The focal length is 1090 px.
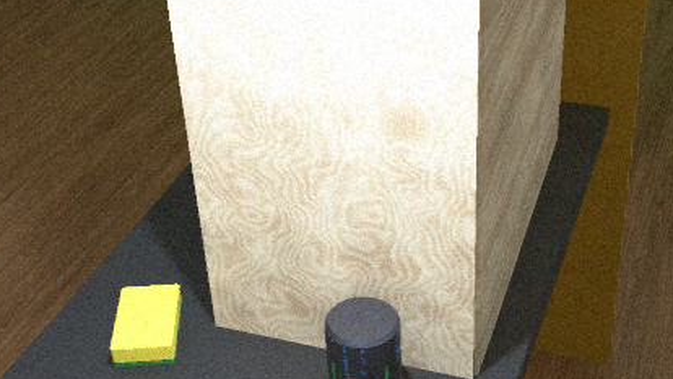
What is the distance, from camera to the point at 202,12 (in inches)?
39.26

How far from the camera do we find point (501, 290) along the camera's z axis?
1.219 m

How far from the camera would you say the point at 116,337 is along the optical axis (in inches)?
46.49

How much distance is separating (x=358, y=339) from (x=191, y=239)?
39.2cm

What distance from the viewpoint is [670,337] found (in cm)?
224.8

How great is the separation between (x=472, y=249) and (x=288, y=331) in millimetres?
255

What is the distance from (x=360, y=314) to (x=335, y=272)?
0.071m

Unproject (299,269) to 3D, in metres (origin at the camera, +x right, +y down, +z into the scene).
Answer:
(-0.038, 0.083, 1.138)

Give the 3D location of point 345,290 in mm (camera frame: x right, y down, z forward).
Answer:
(9, 104, 1133)

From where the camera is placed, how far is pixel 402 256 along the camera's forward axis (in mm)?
1081

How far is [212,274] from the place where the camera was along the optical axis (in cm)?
118.7

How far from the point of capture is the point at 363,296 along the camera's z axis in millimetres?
1090

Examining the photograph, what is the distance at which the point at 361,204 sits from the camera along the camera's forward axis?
1061 millimetres

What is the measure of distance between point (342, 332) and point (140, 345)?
0.814 feet

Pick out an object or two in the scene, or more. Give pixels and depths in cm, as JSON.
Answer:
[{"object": "sponge", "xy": [147, 326], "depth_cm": 119.3}, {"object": "can", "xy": [364, 360], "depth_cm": 104.4}]
